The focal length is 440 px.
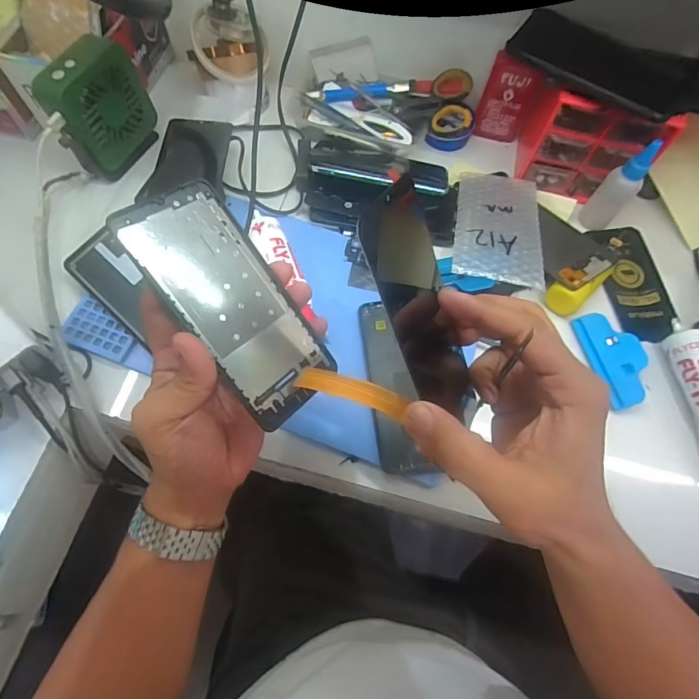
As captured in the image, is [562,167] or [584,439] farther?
[562,167]

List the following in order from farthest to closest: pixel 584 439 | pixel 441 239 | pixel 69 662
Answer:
pixel 441 239 → pixel 69 662 → pixel 584 439

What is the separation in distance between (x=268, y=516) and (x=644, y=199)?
61.8 centimetres

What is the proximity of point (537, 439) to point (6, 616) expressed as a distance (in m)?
0.462

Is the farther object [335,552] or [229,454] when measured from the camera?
[335,552]

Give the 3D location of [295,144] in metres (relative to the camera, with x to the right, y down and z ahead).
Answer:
(-0.065, -0.248, 0.527)

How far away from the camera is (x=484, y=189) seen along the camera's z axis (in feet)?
1.652

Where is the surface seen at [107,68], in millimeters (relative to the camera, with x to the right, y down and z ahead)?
(-246, -285, 442)

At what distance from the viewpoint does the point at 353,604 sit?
471 millimetres

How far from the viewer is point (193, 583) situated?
30.3cm

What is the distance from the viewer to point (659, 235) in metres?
0.534

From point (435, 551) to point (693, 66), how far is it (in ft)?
3.165

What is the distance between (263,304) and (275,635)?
35.7 cm

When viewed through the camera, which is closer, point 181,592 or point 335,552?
point 181,592

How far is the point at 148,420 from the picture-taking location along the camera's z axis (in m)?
0.259

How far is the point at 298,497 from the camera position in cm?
54.5

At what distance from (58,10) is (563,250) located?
1.911ft

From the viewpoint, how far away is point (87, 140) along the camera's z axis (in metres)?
0.451

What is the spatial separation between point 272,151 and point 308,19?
0.522 ft

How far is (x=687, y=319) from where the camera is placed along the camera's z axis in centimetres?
47.6

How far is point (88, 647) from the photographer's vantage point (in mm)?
288

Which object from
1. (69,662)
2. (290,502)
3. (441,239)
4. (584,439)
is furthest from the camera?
(290,502)

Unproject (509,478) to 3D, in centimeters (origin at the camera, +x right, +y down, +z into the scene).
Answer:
(7.1, 5.7, 19.3)
